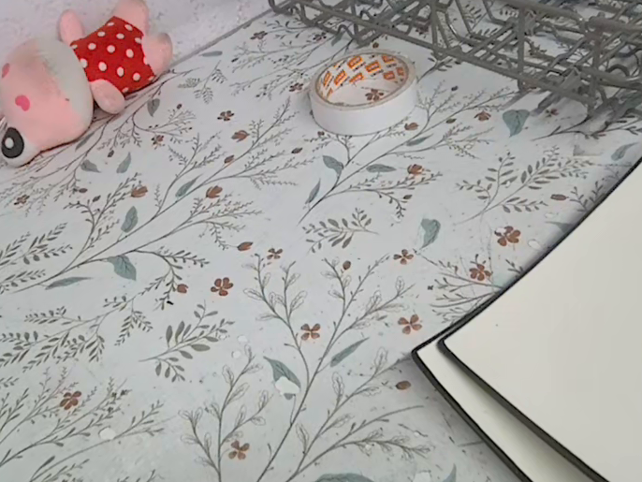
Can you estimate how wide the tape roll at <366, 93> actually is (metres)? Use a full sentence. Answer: Side to side, the width of the tape roll at <366, 93> is about 0.093 metres.
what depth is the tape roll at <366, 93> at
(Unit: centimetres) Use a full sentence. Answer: The distance between the lens and the tape roll at <366, 93> is 54.8 centimetres.
